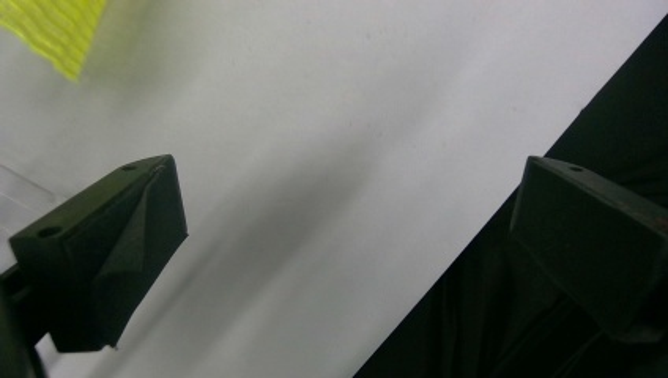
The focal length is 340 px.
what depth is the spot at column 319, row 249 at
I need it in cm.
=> About 14.9 cm
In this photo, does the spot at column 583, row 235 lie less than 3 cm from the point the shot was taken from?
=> No
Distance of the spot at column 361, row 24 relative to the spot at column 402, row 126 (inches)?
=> About 1.7 in
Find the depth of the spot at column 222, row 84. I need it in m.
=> About 0.124 m
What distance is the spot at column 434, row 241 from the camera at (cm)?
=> About 16.2 cm
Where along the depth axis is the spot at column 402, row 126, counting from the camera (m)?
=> About 0.145 m
